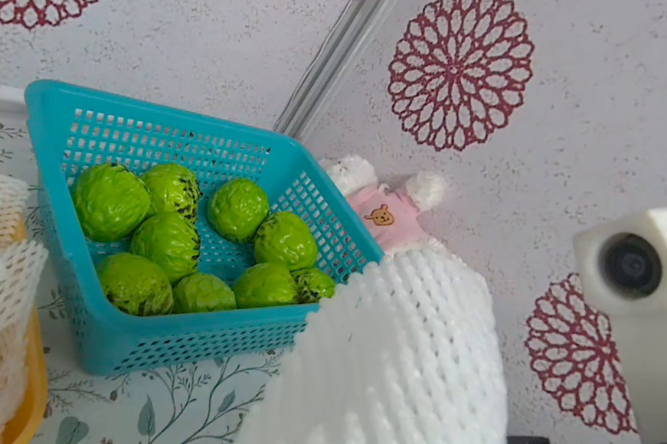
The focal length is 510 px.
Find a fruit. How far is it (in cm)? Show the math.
Location: (110, 194)
Edges: (99, 164), (124, 236)
Apparent size = √((124 - 99)² + (236 - 164)²) = 76 px
Actual size ≈ 6.6 cm
Distance from the camera = focal length · actual size / apparent size = 510 · 6.6 / 76 = 44.3 cm
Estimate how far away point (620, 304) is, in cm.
15.3
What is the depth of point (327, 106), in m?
0.849
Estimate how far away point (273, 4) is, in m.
0.718
